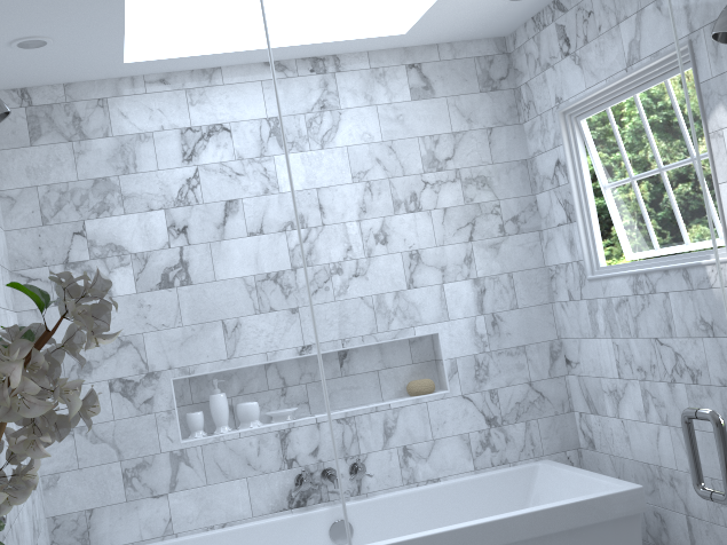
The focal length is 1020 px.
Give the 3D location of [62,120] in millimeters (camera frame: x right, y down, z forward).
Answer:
(-2032, -1023, 6789)

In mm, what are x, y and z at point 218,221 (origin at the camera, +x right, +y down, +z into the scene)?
(-929, -326, 6460)

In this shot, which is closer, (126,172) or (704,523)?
(704,523)

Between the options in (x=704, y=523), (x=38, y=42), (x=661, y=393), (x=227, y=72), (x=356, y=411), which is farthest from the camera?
(x=227, y=72)

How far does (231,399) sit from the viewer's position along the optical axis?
6.02 metres

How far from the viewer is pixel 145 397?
19.6 feet

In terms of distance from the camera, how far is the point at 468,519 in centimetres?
555

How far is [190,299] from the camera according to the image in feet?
20.4

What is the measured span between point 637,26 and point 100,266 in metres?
3.66

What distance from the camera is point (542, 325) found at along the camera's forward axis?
6183 mm

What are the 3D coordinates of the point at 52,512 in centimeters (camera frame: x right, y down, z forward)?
(-176, 136, 576)

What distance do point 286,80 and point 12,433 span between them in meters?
5.75

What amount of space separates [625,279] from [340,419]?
180 cm

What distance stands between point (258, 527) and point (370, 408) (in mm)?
916

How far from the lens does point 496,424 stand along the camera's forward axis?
586 centimetres

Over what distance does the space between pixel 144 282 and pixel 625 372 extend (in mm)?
2923

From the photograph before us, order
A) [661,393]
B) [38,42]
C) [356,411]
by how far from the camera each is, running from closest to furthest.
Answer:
[661,393], [356,411], [38,42]

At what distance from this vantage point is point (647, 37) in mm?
6178

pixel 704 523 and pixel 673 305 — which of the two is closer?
pixel 704 523

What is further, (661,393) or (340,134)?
(340,134)

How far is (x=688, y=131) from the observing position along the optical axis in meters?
5.92

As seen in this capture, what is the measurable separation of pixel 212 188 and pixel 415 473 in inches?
89.3

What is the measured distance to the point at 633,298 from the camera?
18.7 feet
